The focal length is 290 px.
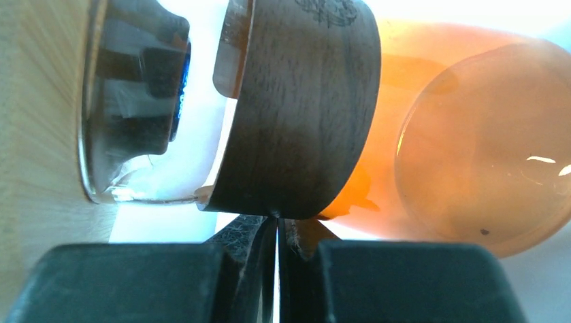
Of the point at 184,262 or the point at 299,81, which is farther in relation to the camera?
the point at 299,81

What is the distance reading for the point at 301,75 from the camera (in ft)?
0.280

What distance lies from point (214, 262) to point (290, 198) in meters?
0.061

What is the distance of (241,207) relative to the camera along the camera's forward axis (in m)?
0.096

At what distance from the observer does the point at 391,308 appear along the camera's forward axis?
0.097 feet

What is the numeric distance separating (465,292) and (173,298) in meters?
0.031

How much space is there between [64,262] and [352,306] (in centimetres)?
3.2

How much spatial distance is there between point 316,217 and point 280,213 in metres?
0.013

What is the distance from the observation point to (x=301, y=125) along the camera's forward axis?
0.088 m

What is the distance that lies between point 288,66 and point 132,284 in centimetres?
6.9

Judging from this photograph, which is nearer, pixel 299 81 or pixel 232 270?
pixel 232 270

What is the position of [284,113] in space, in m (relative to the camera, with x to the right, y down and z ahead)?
(0.000, -0.014, 0.085)

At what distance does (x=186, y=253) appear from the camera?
3.4 cm

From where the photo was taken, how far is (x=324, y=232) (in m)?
0.092

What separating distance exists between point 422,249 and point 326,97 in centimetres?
6.2

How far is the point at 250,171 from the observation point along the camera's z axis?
87 mm

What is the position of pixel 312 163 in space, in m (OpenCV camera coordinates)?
(0.008, 0.001, 0.092)

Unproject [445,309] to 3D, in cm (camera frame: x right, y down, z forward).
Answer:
(1.6, 1.5, 3.0)

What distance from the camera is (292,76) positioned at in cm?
8.5

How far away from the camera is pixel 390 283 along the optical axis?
31mm

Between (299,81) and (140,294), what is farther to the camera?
(299,81)
